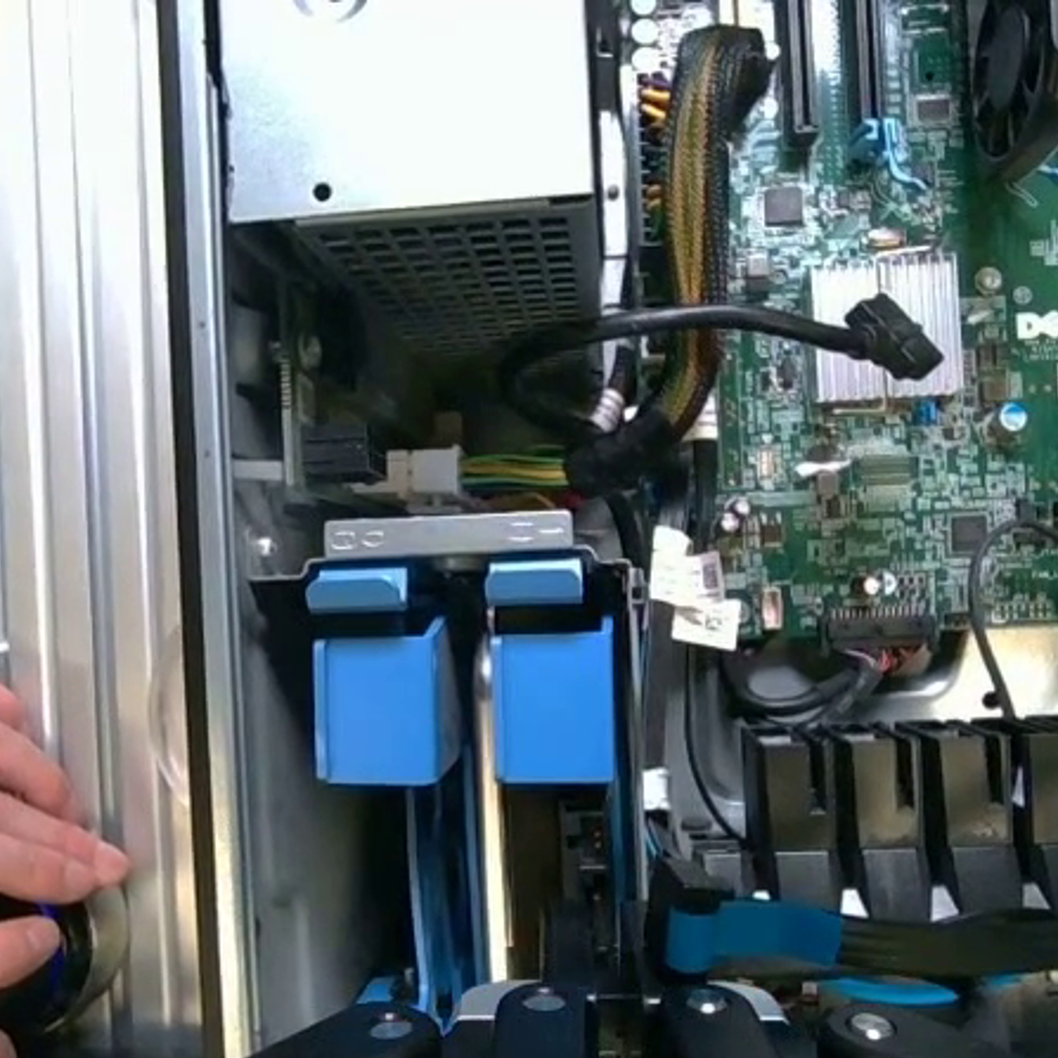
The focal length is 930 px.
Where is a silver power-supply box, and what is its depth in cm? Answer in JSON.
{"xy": [420, 136], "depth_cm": 15.7}
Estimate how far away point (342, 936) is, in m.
0.215
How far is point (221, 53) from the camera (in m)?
0.160
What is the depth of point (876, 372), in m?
0.289
